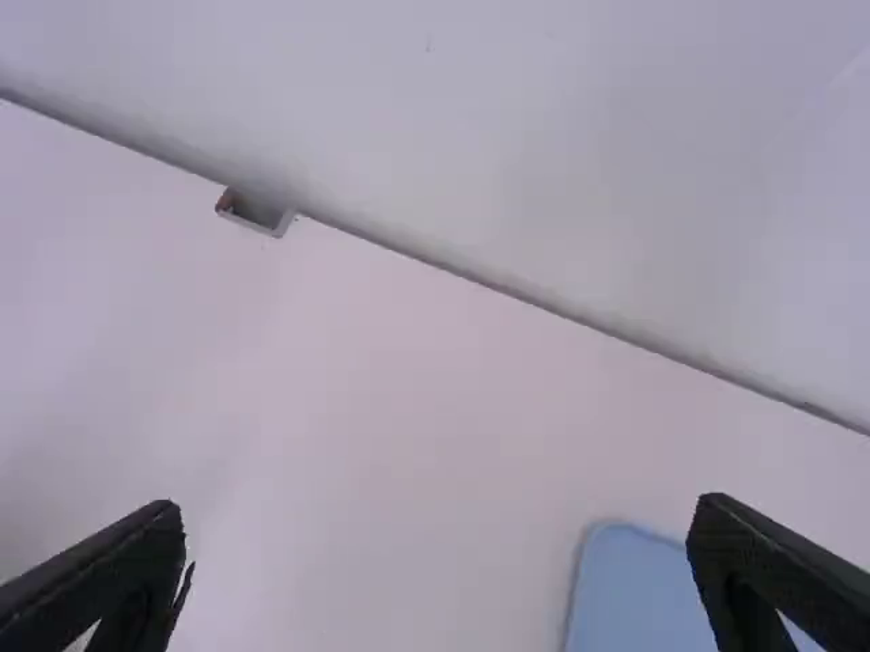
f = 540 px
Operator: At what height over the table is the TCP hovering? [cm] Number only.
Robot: 32.3
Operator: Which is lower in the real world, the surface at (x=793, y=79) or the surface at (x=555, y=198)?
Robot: surface at (x=555, y=198)
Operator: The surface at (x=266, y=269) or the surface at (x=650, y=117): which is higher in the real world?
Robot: surface at (x=650, y=117)
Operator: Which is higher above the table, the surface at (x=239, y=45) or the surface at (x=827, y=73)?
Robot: surface at (x=827, y=73)
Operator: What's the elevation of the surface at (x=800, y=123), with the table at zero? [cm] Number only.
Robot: 24.0
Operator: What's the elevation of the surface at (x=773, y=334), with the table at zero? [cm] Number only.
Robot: 6.5
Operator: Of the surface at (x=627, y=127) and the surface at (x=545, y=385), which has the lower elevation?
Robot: surface at (x=545, y=385)
